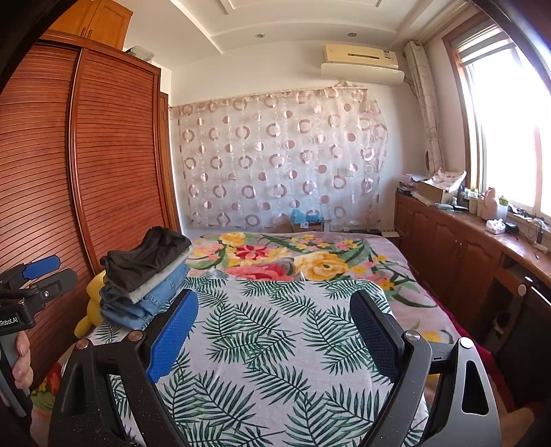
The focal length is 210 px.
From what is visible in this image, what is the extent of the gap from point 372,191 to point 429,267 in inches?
38.32

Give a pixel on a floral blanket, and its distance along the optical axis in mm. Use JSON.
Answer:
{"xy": [293, 254], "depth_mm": 1380}

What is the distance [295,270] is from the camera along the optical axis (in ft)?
3.95

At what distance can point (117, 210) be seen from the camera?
0.93 m

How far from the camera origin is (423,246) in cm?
148.7

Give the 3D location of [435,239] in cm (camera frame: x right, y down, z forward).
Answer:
(120.5, 0.1, 131.4)

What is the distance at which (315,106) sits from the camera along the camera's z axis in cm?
182.8

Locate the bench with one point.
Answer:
(482, 224)

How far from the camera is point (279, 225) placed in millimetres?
2333

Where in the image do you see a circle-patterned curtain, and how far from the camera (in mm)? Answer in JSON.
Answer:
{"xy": [276, 155], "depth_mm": 2079}

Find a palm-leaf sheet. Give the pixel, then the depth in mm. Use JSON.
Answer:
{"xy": [269, 344], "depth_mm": 405}

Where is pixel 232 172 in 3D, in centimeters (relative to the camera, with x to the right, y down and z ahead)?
(-42.6, -69.7, 219.8)

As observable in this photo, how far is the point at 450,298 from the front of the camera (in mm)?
1092

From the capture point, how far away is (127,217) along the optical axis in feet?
3.35

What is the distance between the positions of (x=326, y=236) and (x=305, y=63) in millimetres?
1738

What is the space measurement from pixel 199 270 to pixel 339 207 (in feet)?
4.99

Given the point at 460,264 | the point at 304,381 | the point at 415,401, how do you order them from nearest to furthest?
the point at 415,401 → the point at 304,381 → the point at 460,264

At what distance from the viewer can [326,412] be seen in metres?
0.25

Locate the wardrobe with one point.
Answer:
(69, 155)

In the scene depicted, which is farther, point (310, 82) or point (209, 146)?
point (209, 146)

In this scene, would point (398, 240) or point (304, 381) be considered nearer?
point (304, 381)

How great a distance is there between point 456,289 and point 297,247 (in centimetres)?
115.3
